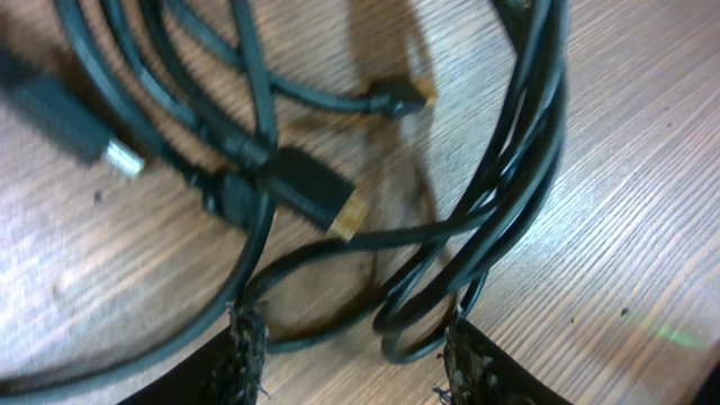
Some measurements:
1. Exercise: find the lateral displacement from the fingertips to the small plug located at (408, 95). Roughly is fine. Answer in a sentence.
With respect to the gripper tips, the lateral displacement of the small plug located at (408, 95) is 2 centimeters right.
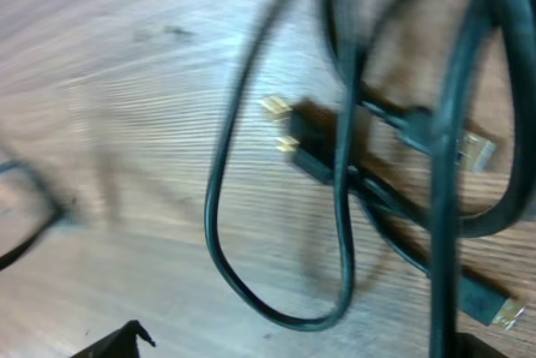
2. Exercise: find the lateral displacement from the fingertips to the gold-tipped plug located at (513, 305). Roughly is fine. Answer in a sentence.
With respect to the gripper tips, the lateral displacement of the gold-tipped plug located at (513, 305) is 8 centimeters right.
